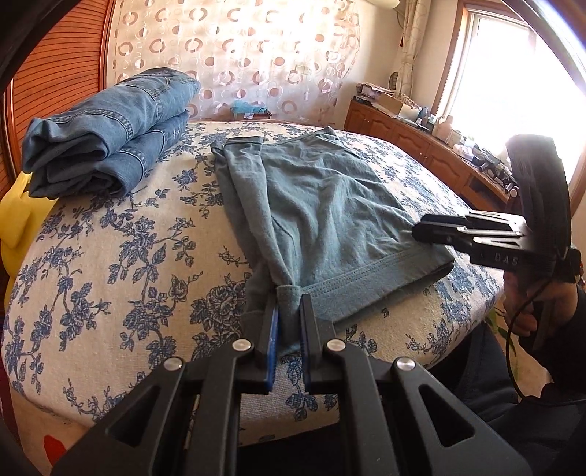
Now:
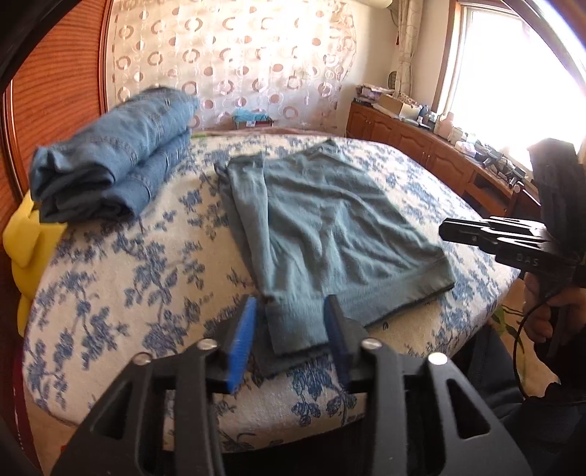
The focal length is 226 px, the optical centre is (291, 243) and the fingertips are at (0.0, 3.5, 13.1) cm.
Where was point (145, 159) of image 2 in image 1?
[141, 135]
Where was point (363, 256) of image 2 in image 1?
[358, 238]
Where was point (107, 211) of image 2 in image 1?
[99, 185]
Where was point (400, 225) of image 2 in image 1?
[396, 210]
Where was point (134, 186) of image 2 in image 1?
[128, 160]
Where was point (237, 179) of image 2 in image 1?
[234, 158]
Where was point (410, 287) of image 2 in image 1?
[407, 268]
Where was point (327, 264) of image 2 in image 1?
[323, 245]
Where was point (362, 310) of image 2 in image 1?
[360, 291]
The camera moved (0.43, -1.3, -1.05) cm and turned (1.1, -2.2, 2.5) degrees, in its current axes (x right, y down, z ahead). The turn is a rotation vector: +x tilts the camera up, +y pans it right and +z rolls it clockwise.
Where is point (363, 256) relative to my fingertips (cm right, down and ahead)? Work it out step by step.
In image 1: (358, 238)
Lens distortion: too large to triangulate
Depth: about 19.4 cm
Right of the camera: about 6.4 cm
Down from the camera: about 1.2 cm
From the fingertips = (right, down, depth) - fingertips = (6.4, 1.2, 19.4) - (0.0, 3.5, 13.1) = (6.4, -2.3, 6.3) cm
Between the fingers? no
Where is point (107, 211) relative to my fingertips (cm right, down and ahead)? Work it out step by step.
In image 1: (99, 185)
Lens distortion: too large to triangulate
Depth: about 18.4 cm
Right of the camera: about -20.1 cm
Down from the camera: about -3.5 cm
From the fingertips = (right, down, depth) - fingertips = (-20.1, -3.5, 18.4) - (0.0, 3.5, 13.1) = (-20.1, -7.0, 5.3) cm
Between the fingers? no
